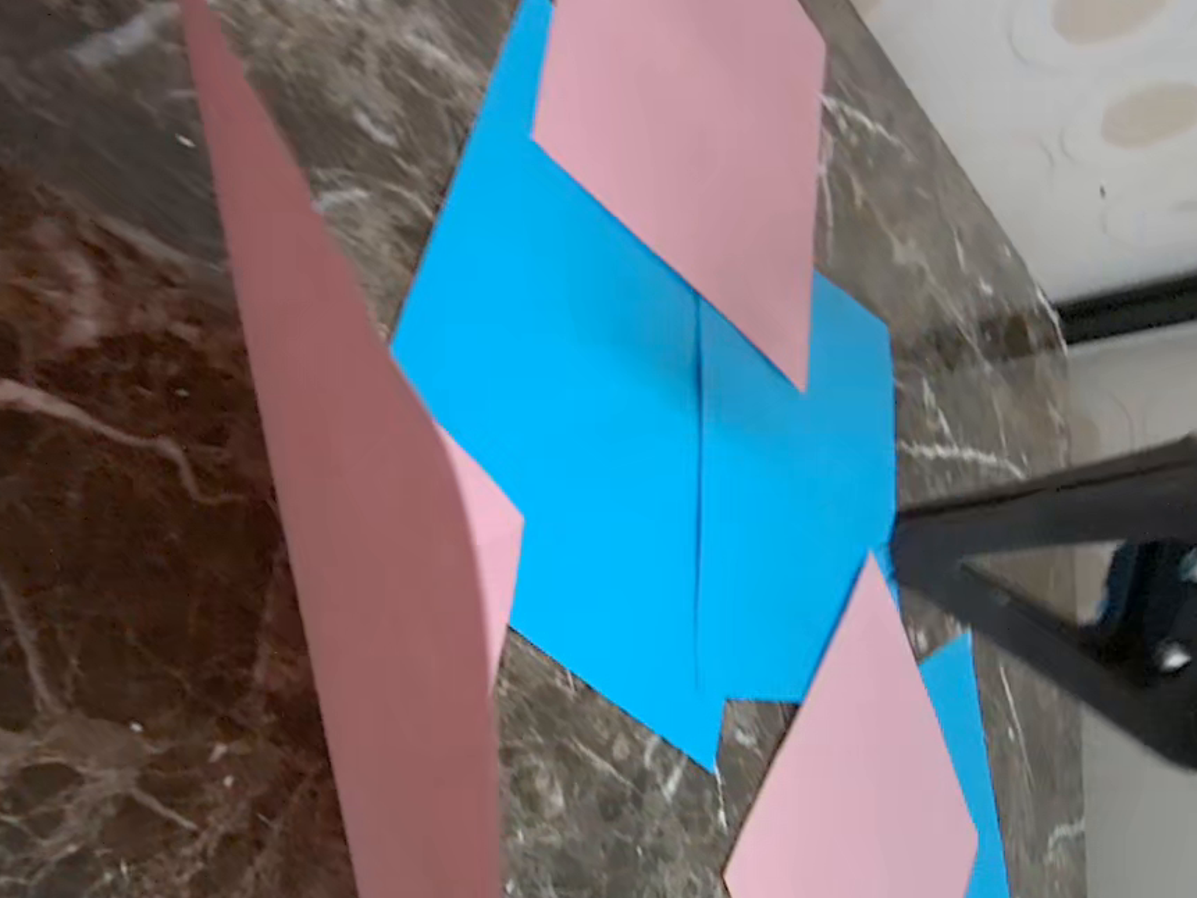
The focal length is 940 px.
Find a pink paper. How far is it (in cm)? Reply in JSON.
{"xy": [686, 56], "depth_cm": 38.1}
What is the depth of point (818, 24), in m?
0.477
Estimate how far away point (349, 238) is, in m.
0.249
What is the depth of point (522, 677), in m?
0.281
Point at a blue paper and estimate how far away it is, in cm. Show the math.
Location: (545, 341)
Edge pixels: (467, 144), (719, 728)
Size in pixels = √((719 - 467)² + (728 - 144)²) = 636 px
Real size ≈ 21.4 cm
Depth = focal length × real size / size in pixels = 940 × 21.4 / 636 = 31.6 cm
